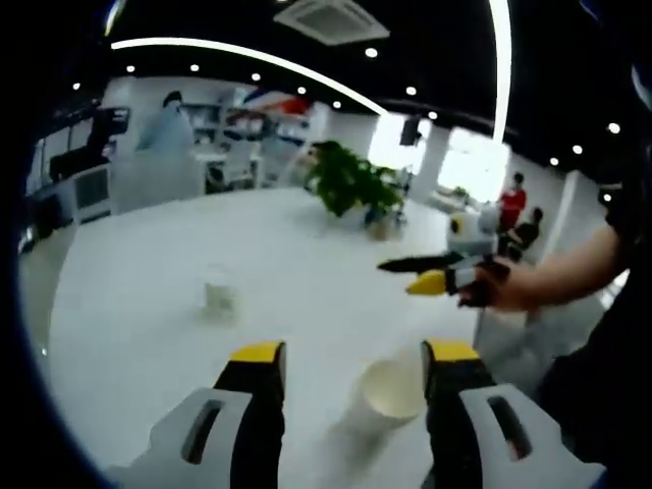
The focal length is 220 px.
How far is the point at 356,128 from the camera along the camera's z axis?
537.1cm

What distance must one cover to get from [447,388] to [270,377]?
7.0cm

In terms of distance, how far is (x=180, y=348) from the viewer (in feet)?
0.77

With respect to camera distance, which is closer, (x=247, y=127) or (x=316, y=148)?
(x=316, y=148)

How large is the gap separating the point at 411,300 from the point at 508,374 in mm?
305

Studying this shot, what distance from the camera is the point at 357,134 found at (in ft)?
17.72

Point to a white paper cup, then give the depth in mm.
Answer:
[392,388], 182 mm

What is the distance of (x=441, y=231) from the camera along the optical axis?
120.9 centimetres

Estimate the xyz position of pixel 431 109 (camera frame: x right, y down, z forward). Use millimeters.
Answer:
(1943, -3351, 4069)

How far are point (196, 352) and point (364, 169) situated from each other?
747 mm

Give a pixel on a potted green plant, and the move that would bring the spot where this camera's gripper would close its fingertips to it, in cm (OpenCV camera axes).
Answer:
(351, 183), offset (1.2, -27.7, 58.4)

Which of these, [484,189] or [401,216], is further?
[484,189]

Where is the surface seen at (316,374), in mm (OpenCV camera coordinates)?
(-49, 183, 284)

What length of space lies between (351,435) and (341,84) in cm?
514.8

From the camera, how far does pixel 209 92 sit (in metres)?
2.95

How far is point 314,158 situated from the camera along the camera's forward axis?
1539 mm

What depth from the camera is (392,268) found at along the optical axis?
0.36 meters

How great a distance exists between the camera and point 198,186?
86.0 centimetres

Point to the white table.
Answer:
[131, 336]

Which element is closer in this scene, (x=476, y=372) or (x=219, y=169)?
(x=476, y=372)
